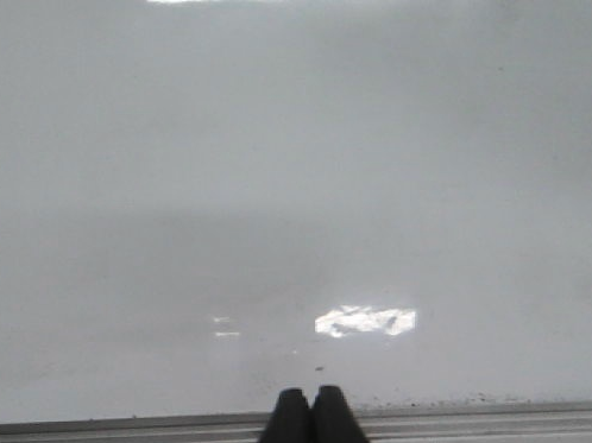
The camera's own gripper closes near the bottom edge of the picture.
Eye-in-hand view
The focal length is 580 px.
which way in the cam pic up or down so the jaws face the board located at 306,202
Answer:
Looks like up.
Give the depth of the board located at 306,202 relative to the camera. Use centimetres.
Answer:
The camera is 18.4 cm from the board located at 306,202.
